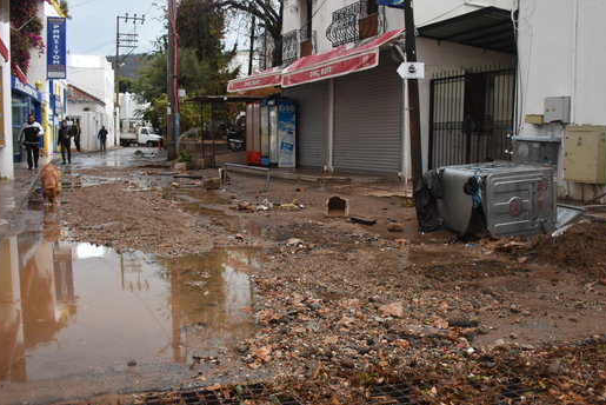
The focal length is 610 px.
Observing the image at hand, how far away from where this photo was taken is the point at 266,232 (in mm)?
9175

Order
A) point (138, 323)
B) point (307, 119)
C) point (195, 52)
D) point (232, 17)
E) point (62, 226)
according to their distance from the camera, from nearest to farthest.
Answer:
point (138, 323), point (62, 226), point (307, 119), point (232, 17), point (195, 52)

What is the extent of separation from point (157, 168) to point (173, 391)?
67.5 feet

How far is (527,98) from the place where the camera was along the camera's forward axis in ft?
39.4

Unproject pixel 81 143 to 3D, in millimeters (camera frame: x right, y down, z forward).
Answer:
(-17205, -4619, 48056)

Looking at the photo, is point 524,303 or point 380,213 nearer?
point 524,303

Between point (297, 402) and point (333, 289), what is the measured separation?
8.24ft

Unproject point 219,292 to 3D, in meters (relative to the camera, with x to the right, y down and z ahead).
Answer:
(-0.79, 0.85, 5.80)

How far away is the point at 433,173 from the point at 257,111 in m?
15.8

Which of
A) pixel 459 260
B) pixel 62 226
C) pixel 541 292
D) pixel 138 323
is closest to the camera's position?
pixel 138 323

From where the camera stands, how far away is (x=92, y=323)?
487 cm

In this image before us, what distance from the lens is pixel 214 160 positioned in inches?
959

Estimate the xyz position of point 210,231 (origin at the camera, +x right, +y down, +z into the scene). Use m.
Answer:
(-1.39, 0.43, 9.21)

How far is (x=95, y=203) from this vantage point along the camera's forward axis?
1220 centimetres

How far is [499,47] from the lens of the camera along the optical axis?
16808 mm

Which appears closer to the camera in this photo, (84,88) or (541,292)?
(541,292)

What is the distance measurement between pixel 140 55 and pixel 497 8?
4178cm

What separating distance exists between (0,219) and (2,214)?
540mm

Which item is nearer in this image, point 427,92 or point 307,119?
point 427,92

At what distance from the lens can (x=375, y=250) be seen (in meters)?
7.94

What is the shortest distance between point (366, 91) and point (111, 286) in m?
13.8

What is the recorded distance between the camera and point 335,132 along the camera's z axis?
20543 millimetres

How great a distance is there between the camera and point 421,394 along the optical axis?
3487 millimetres
